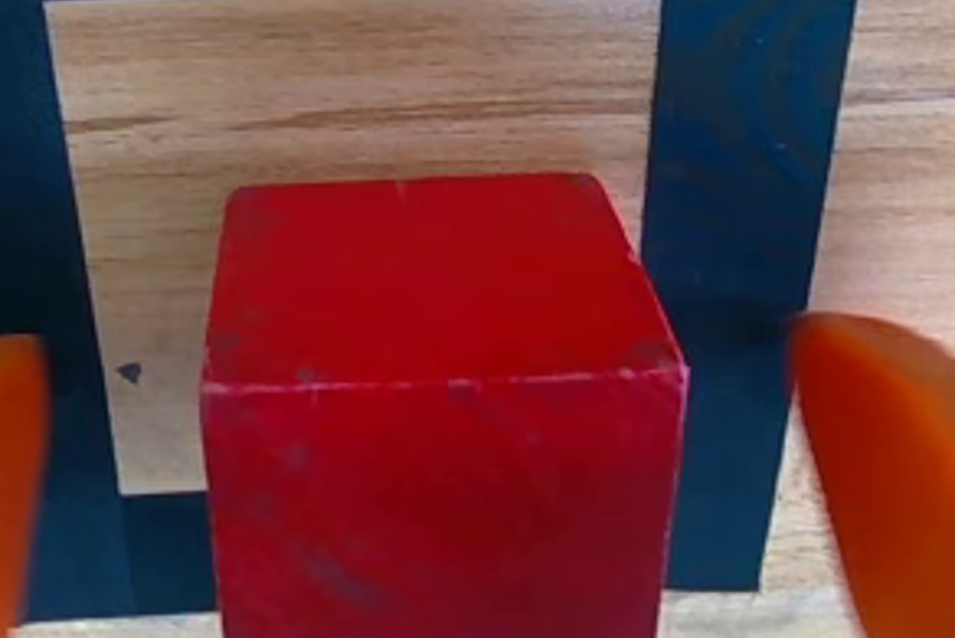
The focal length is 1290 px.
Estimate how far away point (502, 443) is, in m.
0.104
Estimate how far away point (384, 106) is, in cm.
13.5
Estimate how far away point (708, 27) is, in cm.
13.1
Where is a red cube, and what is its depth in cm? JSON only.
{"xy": [443, 413], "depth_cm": 10.2}
